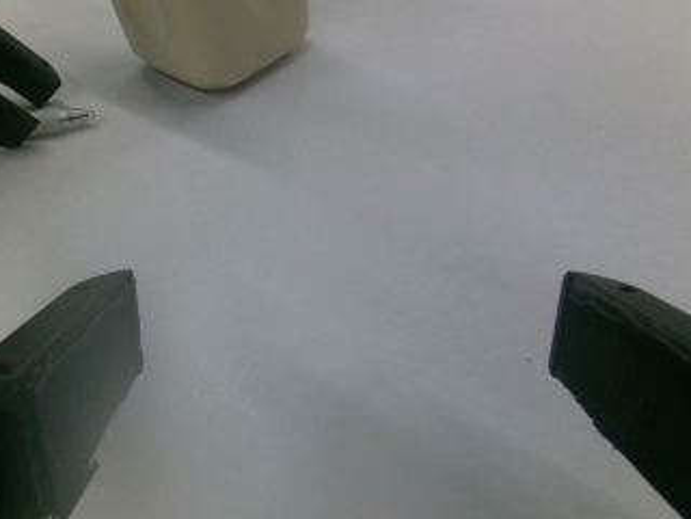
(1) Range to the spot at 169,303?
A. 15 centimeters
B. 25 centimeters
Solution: A
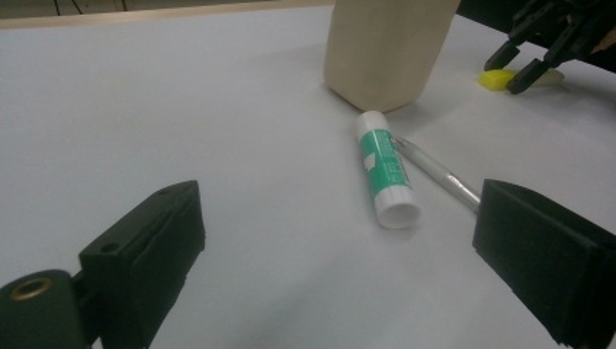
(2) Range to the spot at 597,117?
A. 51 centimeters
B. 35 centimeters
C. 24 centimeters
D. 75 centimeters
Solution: B
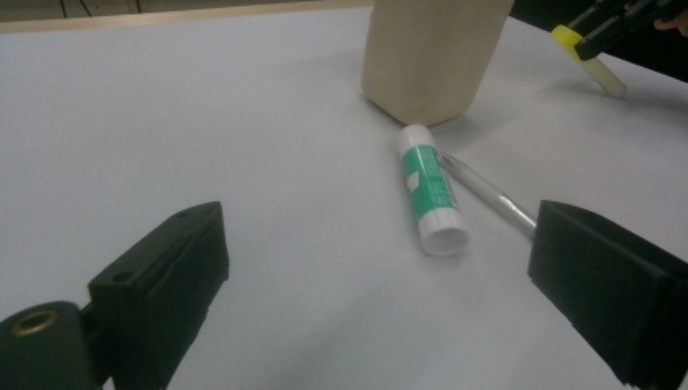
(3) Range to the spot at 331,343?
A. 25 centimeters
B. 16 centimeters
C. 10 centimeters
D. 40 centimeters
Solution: B
